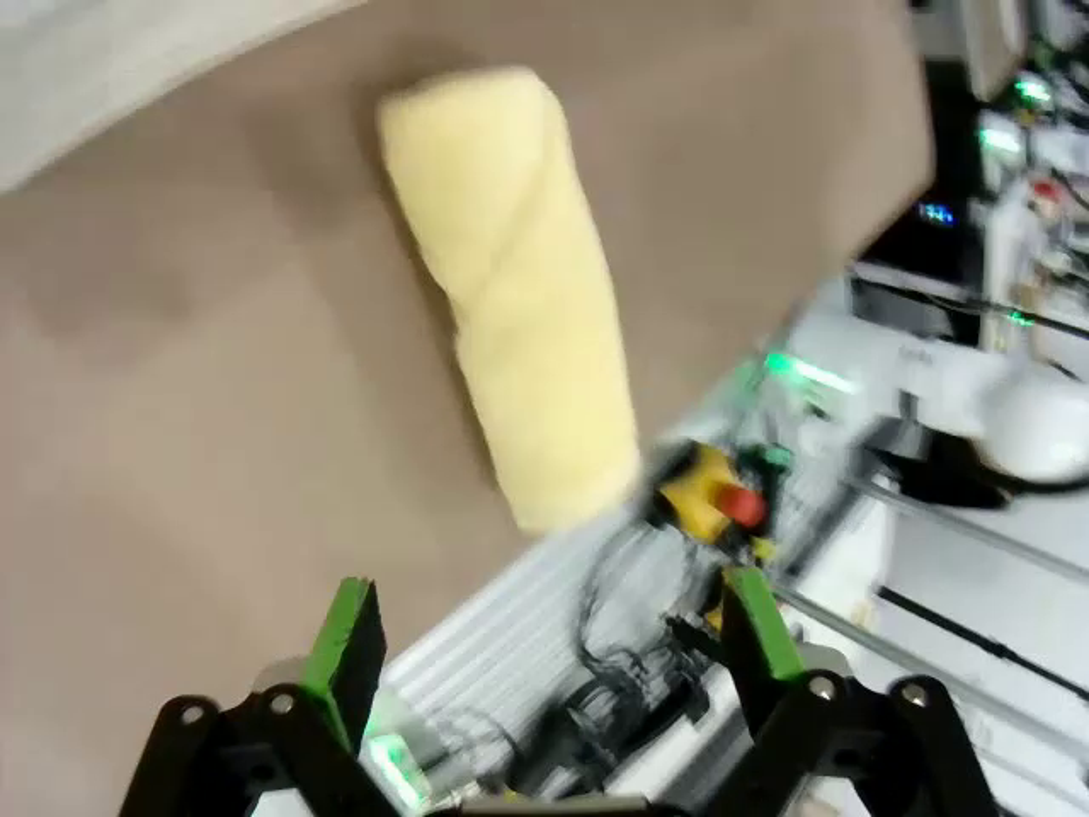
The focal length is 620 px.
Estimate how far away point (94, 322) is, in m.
0.202
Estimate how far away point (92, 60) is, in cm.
16.0
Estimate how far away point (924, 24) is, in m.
1.707
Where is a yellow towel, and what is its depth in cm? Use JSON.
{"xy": [473, 143], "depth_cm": 21.7}
